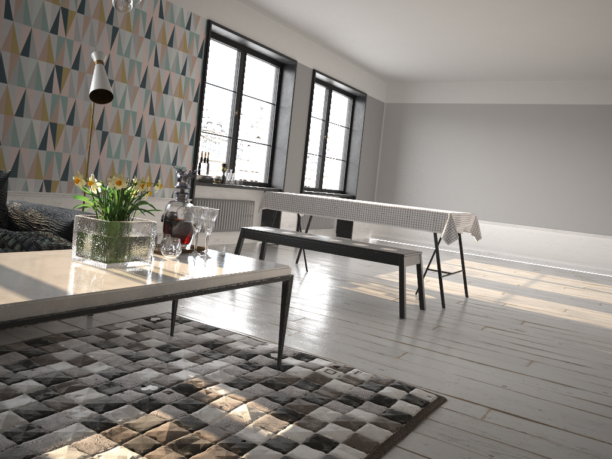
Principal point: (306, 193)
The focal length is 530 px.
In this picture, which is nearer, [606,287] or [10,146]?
[10,146]

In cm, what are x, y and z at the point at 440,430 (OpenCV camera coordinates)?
(52, 91, 204)

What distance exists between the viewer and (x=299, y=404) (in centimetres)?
207

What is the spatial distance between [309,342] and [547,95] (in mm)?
7336

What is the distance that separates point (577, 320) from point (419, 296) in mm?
1399

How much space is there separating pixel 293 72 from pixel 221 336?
5230 mm

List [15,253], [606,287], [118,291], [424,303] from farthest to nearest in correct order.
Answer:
[606,287], [424,303], [15,253], [118,291]

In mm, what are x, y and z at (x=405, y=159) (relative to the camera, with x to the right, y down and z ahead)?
(1869, -629, 9931)

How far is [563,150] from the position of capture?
335 inches

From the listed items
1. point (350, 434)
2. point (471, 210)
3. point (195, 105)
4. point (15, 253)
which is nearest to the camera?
point (350, 434)

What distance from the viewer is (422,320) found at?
3.84 metres

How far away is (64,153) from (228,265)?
3036 mm

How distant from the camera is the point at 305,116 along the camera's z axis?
785 cm

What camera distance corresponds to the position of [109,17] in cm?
488

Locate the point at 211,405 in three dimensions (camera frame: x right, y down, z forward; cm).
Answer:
(-36, 80, 200)

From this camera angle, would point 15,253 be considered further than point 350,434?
Yes

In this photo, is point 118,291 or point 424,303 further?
point 424,303

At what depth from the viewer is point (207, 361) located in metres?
2.48

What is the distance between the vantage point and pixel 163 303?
139 inches

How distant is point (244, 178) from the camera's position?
56.0m

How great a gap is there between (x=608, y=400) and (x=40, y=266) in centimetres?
260

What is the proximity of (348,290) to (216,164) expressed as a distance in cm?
4843

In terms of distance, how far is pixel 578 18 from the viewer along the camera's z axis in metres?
5.76
